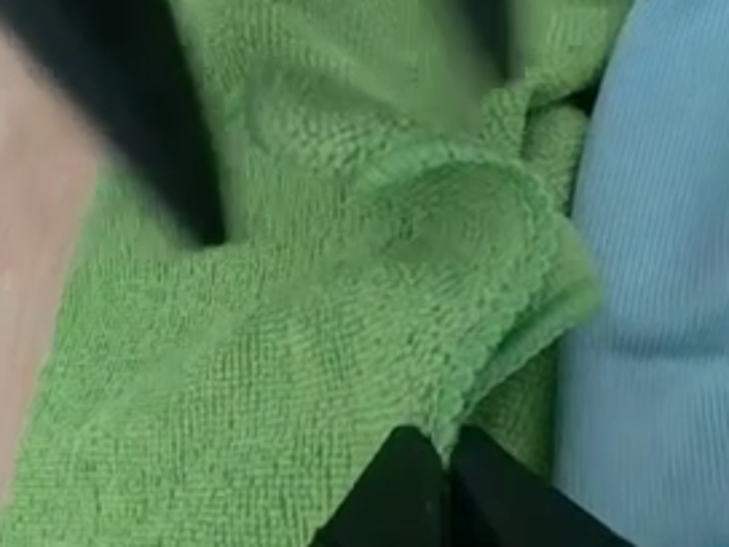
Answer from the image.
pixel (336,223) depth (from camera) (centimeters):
17.9
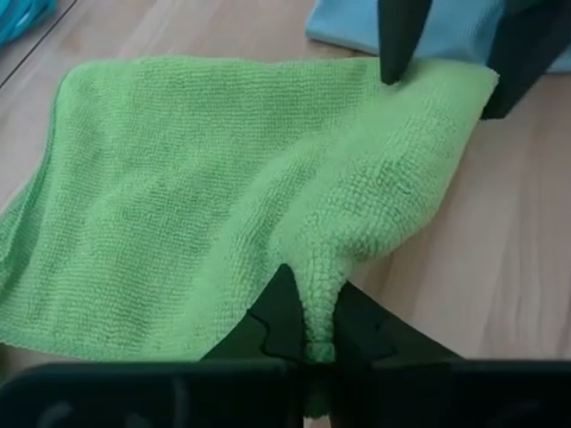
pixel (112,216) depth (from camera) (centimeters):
16.9
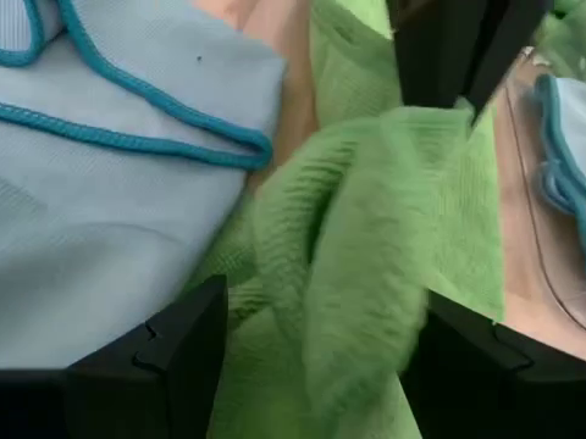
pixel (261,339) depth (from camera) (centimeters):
10.5
